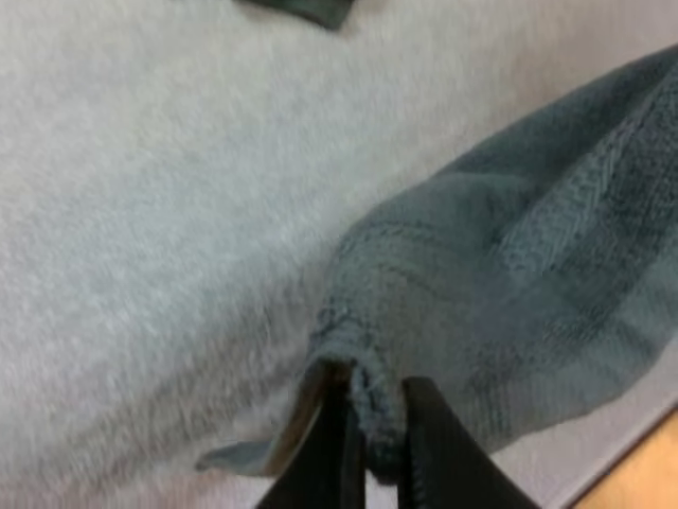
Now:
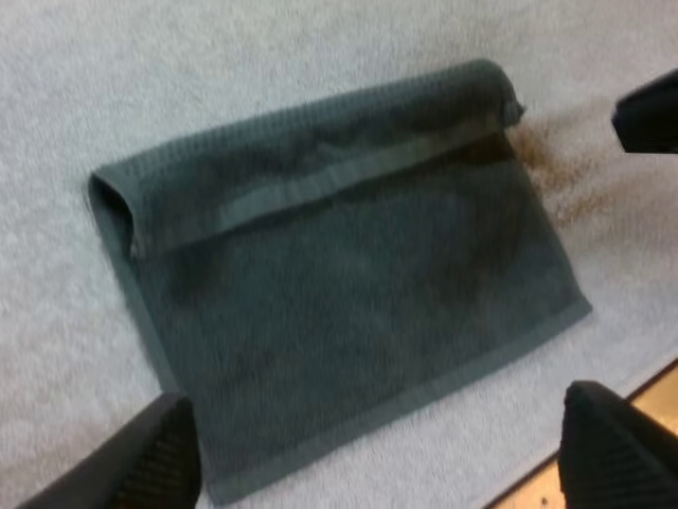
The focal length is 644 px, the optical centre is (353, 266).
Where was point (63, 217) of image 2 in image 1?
[95, 318]
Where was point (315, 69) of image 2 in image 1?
[312, 131]
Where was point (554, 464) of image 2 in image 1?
[600, 489]
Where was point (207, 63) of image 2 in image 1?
[208, 146]
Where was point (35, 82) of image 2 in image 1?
[55, 195]
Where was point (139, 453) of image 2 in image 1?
on the gripper
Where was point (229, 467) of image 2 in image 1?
out of view
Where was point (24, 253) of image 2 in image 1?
[65, 357]
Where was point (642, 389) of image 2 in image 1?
out of view
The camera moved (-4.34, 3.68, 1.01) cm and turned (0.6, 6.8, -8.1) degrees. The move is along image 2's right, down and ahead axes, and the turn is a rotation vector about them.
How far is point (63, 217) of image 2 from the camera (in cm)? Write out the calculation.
In image 1: (95, 318)
Lens distortion: small
Corrected for the turn = (95, 318) rotated by (-0.6, -6.8, 8.1) degrees = (-4, 283)
Shift in x = -4 - 63 = -67 px
Pixels from centre = -4 - 353 = -357 px
Depth = (focal length × move right - pixels from centre × move ahead) / shift = (644 × (-4.34) - (-357) × 1.01) / (-67) = (-2794.96 - (-360.57)) / (-67) = -2434.39 / (-67) = 36.3 cm
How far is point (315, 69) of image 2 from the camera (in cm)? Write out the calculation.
In image 1: (312, 131)
Lens distortion: small
Corrected for the turn = (312, 131) rotated by (-0.6, -6.8, 8.1) degrees = (254, 126)
Shift in x = 254 - 315 = -61 px
Pixels from centre = 254 - 353 = -99 px
Depth = (focal length × move right - pixels from centre × move ahead) / shift = (644 × (-4.34) - (-99) × 1.01) / (-61) = (-2794.96 - (-99.99)) / (-61) = -2694.97 / (-61) = 44.2 cm
